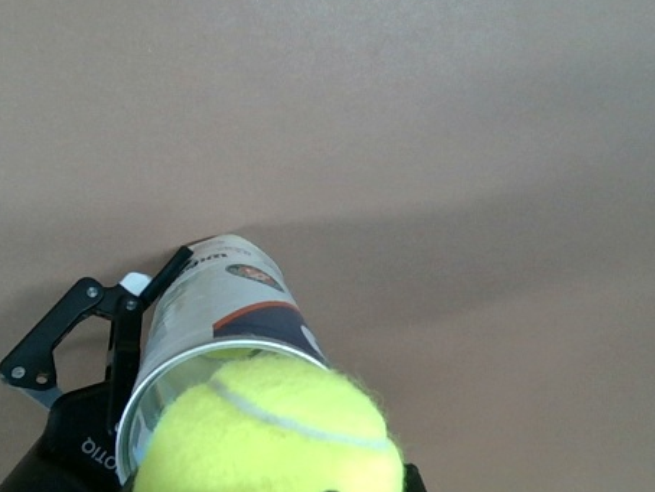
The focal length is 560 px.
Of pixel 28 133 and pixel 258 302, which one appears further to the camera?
pixel 28 133

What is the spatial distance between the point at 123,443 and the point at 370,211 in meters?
0.242

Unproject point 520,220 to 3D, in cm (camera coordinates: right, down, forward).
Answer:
(13.6, -1.8, 40.2)

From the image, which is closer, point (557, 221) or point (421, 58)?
point (421, 58)

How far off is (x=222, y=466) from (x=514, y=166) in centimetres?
33.4

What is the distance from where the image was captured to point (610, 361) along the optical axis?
1.464ft

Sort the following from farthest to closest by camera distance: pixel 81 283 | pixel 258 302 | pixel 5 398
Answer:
pixel 5 398 > pixel 81 283 > pixel 258 302

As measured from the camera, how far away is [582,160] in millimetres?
403

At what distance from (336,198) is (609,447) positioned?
32.3 centimetres

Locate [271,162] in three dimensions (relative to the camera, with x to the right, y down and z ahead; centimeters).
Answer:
(-3.5, -5.2, 35.6)

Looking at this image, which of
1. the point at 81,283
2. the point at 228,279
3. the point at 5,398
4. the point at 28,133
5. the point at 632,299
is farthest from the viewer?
the point at 632,299

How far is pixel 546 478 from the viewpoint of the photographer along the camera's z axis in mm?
459

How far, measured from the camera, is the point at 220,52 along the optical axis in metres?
0.336

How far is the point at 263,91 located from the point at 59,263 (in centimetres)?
16.4

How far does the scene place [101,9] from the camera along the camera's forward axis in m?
0.318

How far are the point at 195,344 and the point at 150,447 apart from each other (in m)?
0.047

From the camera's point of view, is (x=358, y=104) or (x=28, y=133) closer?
(x=28, y=133)

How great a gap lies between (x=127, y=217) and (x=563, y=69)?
302 mm

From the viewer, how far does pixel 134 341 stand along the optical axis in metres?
0.263

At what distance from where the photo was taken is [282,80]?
0.347 meters

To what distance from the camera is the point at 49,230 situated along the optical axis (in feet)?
1.100

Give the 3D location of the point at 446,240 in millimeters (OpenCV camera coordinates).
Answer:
(83, -4, 393)

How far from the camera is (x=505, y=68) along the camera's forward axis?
376mm
